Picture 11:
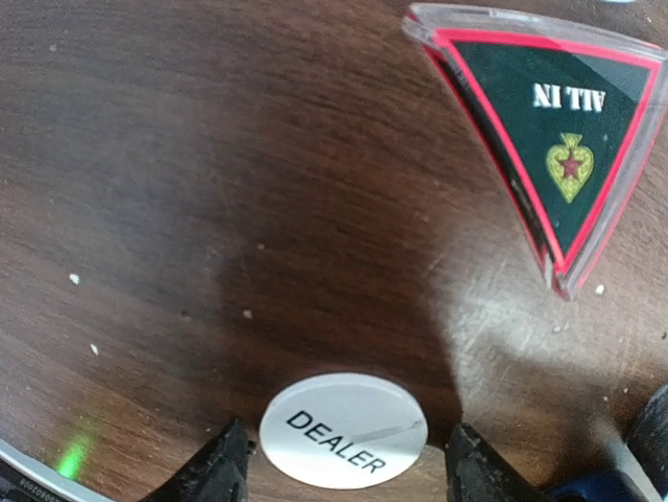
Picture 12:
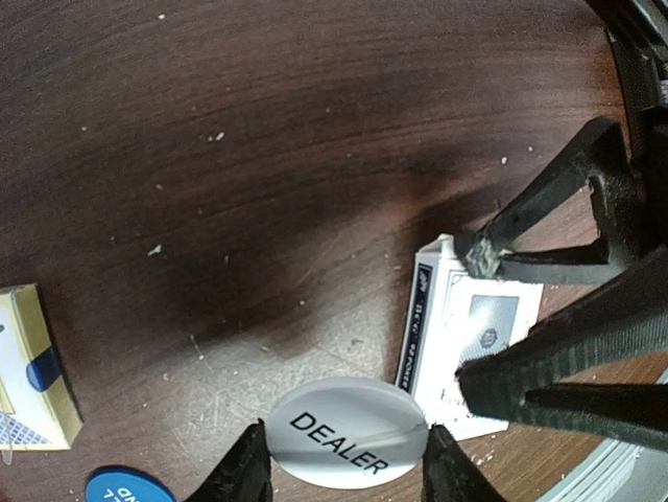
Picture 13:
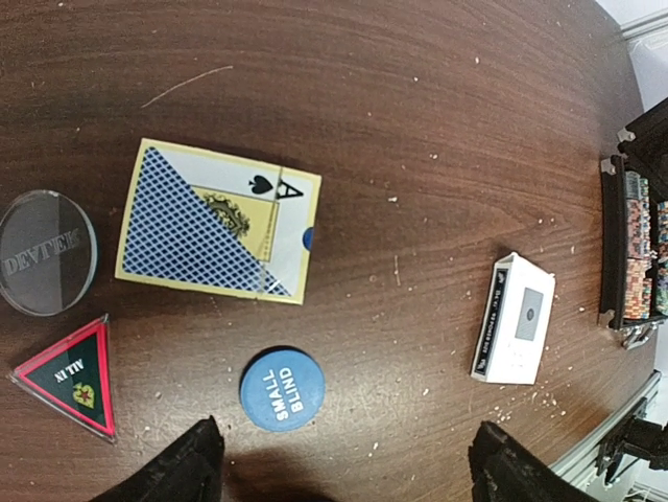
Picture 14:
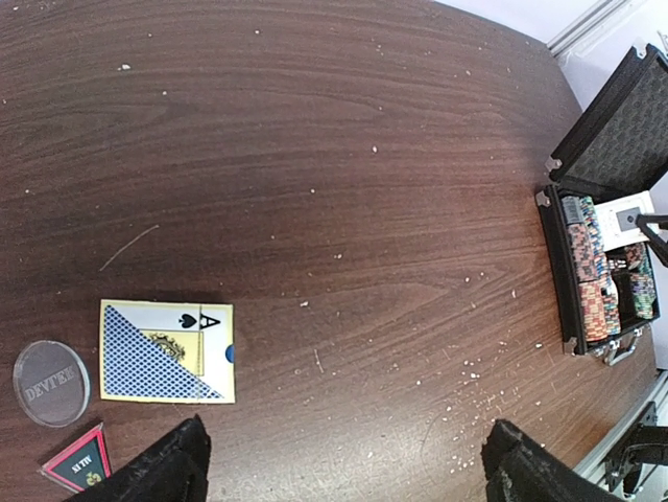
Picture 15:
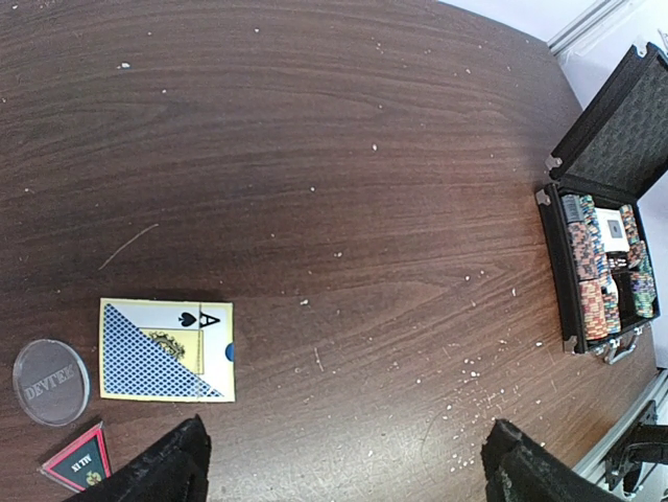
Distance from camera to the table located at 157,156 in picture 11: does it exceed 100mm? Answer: No
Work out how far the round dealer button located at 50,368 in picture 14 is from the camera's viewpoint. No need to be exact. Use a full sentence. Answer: From the look of it, the round dealer button located at 50,368 in picture 14 is 178mm from the camera.
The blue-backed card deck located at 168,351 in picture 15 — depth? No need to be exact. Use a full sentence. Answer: Seen from the camera, the blue-backed card deck located at 168,351 in picture 15 lies at a depth of 201mm.
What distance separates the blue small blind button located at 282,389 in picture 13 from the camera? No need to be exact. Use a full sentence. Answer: The camera is separated from the blue small blind button located at 282,389 in picture 13 by 183mm.
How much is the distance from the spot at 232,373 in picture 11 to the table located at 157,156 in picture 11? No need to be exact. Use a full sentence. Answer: The spot at 232,373 in picture 11 and the table located at 157,156 in picture 11 sit about 56mm from each other.
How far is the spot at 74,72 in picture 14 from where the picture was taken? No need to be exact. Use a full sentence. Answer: The camera sees the spot at 74,72 in picture 14 at a depth of 229mm.
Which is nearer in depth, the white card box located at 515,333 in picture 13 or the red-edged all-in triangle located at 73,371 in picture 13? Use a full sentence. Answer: When the white card box located at 515,333 in picture 13 and the red-edged all-in triangle located at 73,371 in picture 13 are compared by distance to the camera, the closer is the red-edged all-in triangle.
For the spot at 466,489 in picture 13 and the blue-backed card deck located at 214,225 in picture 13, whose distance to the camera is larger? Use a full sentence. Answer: Seen from the camera, of the spot at 466,489 in picture 13 and the blue-backed card deck located at 214,225 in picture 13 the further one is the spot at 466,489 in picture 13.
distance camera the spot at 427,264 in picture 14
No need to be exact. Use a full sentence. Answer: The range from the camera to the spot at 427,264 in picture 14 is 309mm.
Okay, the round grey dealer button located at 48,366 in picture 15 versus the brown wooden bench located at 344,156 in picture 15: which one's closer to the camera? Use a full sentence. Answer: Comparing the round grey dealer button located at 48,366 in picture 15 and the brown wooden bench located at 344,156 in picture 15, the smaller distance from the camera belongs to the round grey dealer button.
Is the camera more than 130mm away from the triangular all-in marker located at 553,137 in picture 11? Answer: No
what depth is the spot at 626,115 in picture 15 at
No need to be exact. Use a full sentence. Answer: The image puts the spot at 626,115 in picture 15 at a depth of 301mm.
